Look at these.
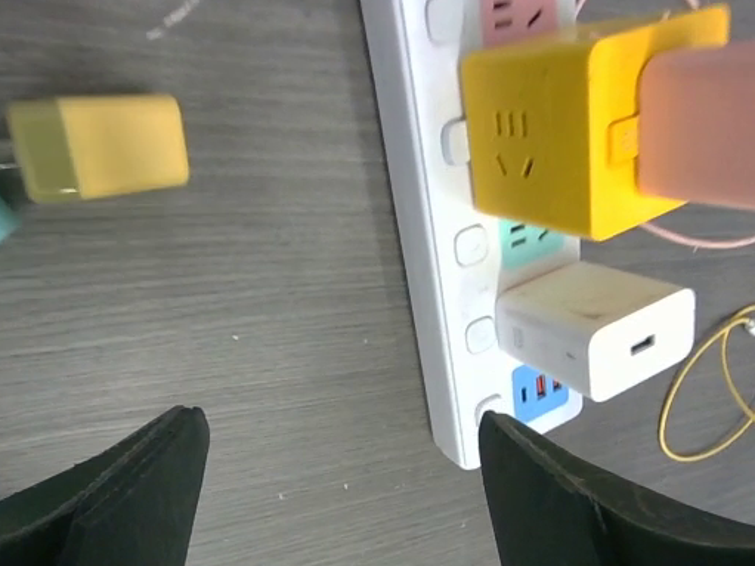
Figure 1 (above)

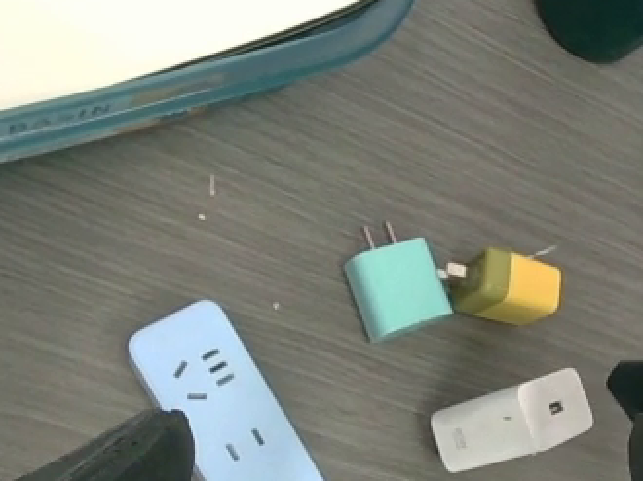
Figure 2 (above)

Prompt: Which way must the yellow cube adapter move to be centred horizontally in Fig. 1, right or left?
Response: right

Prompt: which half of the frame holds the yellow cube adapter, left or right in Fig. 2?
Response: right

